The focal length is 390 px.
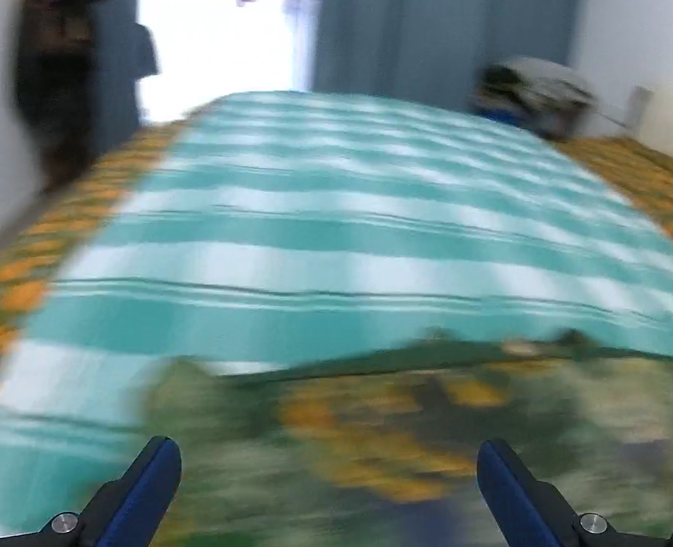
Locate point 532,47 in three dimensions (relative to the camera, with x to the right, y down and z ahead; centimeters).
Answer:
(128.6, -156.6, 205.8)

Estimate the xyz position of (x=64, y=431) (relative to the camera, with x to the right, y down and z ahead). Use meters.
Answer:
(-0.210, 0.112, 0.228)

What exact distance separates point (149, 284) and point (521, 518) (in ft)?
1.310

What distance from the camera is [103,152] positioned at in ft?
6.745

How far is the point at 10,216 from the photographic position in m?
1.613

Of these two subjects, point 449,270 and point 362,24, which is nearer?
point 449,270

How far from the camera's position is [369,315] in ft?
1.253

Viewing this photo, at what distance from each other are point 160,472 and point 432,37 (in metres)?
2.419

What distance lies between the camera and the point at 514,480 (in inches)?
3.18

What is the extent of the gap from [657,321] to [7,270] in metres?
0.919

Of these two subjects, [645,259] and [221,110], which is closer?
[645,259]

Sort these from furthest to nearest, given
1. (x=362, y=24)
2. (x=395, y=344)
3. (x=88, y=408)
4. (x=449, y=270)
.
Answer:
1. (x=362, y=24)
2. (x=449, y=270)
3. (x=395, y=344)
4. (x=88, y=408)

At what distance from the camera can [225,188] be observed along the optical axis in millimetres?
606

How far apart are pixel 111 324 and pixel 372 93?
223.0 centimetres

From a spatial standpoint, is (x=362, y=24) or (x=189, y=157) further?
(x=362, y=24)

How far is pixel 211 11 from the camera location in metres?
2.318

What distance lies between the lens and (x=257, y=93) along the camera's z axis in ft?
4.587

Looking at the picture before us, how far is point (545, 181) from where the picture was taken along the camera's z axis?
0.948 m

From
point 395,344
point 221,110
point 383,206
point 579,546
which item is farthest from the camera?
point 221,110

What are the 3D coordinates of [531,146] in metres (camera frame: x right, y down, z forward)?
(0.726, -0.502, 1.298)

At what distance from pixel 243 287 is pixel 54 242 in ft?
0.983

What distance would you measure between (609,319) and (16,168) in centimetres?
253.0

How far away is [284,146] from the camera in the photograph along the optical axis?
83.4 centimetres
